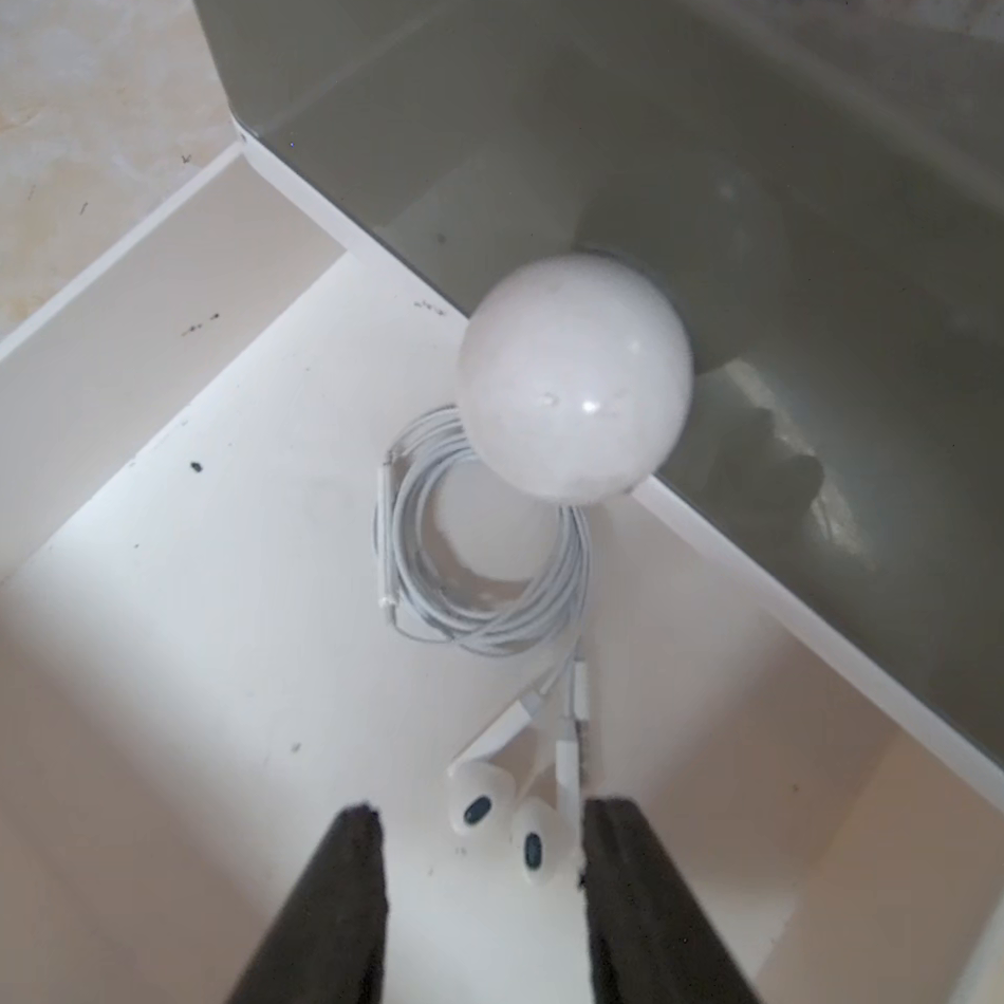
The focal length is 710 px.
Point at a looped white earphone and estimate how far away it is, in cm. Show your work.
Pixel: (482, 789)
Endpoints: (452, 760), (582, 769)
Size in pixels = √((582 - 452)² + (769 - 760)²) = 130 px
Actual size ≈ 3.0 cm
Distance from the camera = focal length · actual size / size in pixels = 710 · 3.0 / 130 = 16.4 cm
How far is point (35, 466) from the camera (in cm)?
16.4
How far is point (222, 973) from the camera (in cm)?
15.0
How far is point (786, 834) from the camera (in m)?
0.164
